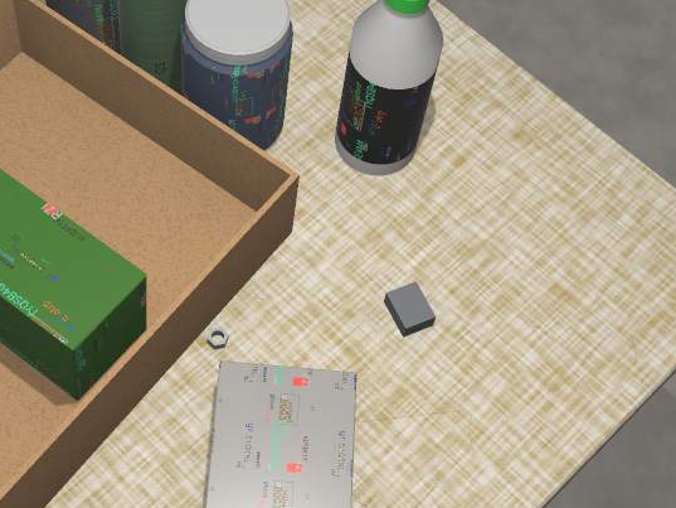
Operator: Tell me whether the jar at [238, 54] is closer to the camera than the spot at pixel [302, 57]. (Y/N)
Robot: Y
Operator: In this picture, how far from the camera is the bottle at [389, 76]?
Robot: 871 millimetres
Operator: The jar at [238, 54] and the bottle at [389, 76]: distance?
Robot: 100 millimetres
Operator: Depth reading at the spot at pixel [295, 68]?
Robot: 1016 millimetres
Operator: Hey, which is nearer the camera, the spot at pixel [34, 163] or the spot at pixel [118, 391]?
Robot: the spot at pixel [118, 391]
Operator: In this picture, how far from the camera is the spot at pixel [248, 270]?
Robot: 905 millimetres
